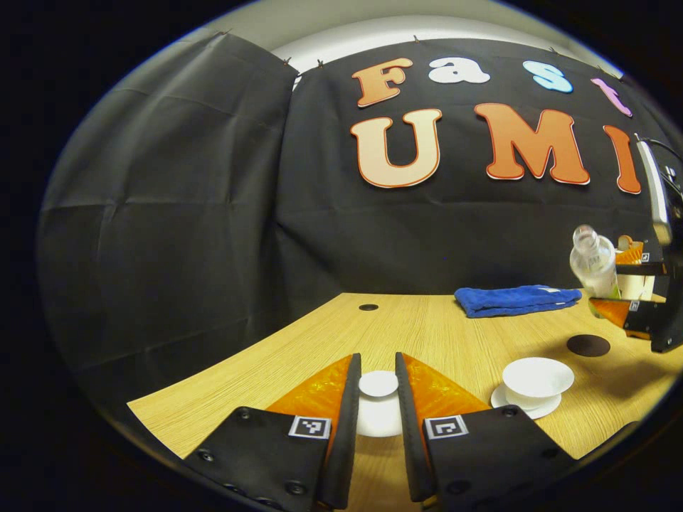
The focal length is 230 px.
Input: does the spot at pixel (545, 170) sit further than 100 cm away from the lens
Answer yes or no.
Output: no
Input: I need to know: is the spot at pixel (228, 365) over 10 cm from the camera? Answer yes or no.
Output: yes
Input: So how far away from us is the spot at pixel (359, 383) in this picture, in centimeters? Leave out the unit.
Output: 10.4
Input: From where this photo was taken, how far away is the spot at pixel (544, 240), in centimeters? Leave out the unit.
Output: 49.1
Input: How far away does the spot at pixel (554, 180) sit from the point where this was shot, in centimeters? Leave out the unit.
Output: 43.2
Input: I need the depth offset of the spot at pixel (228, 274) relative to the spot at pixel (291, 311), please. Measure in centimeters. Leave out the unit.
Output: -31.6
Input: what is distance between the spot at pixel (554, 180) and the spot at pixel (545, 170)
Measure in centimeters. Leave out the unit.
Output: 4.9
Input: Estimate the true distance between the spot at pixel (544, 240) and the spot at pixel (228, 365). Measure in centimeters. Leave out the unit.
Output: 87.2
